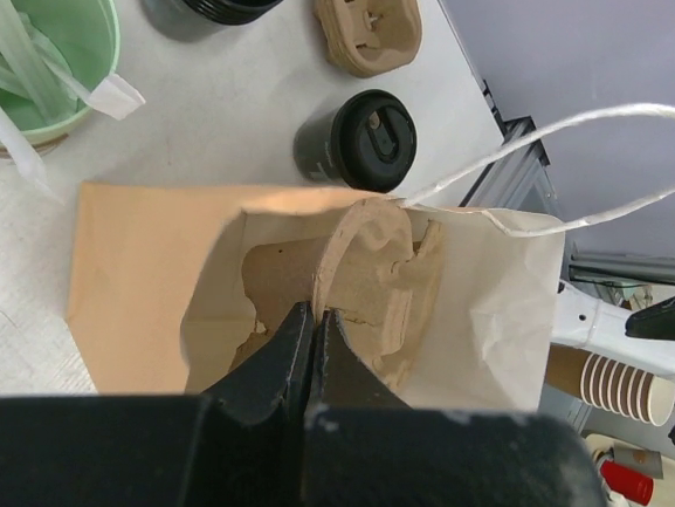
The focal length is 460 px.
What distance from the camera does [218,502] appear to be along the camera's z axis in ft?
0.139

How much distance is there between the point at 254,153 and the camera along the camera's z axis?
17.26 inches

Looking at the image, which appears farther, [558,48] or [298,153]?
[558,48]

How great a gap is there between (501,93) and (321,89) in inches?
13.46

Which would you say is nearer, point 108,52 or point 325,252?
point 325,252

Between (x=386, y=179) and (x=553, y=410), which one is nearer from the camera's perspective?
(x=386, y=179)

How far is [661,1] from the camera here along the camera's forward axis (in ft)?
1.607

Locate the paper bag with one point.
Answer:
(135, 258)

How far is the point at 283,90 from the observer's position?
452mm

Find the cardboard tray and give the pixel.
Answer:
(370, 271)

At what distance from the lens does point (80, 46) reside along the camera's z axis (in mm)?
285

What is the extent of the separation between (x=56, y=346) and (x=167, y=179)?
0.158 m

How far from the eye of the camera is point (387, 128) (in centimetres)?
39.8

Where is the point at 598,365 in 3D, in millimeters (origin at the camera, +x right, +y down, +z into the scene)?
(386, 166, 676)

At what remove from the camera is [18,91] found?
0.910 feet

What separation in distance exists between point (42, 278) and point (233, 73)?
236 mm

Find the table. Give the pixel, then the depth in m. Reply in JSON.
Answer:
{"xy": [229, 94], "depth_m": 0.419}

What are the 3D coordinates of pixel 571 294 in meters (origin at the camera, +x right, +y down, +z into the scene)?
(0.244, 0.043, 0.478)

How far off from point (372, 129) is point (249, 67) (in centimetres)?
13.7

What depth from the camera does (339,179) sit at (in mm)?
408
